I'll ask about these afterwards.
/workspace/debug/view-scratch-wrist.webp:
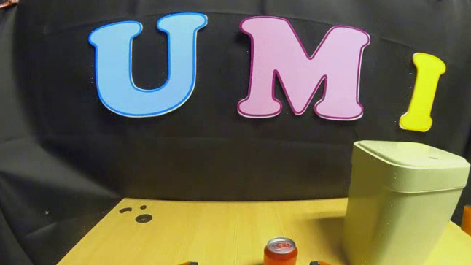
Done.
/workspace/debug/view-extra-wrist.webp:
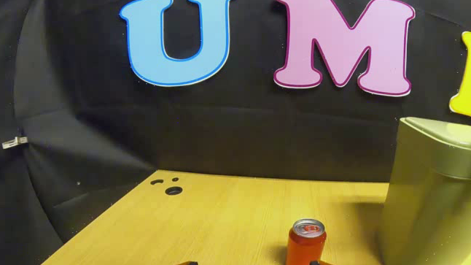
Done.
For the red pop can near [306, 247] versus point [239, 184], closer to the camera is the red pop can near [306, 247].
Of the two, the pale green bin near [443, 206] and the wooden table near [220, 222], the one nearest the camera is the pale green bin.
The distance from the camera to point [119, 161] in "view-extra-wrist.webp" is 30.2 in.
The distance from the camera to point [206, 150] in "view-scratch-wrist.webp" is 26.2 in.
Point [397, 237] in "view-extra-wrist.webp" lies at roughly 11.5 in from the camera.
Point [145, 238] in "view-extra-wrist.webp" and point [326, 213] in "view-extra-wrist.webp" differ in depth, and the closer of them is point [145, 238] in "view-extra-wrist.webp".
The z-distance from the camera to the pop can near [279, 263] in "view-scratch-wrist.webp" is 13.3 in.
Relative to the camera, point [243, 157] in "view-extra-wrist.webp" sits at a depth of 27.0 in.
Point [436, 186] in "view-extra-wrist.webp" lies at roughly 8.2 in from the camera.
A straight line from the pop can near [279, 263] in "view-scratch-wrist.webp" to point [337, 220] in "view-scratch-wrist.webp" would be 13.1 in long.
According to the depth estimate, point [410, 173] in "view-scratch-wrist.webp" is 10.3 in from the camera.
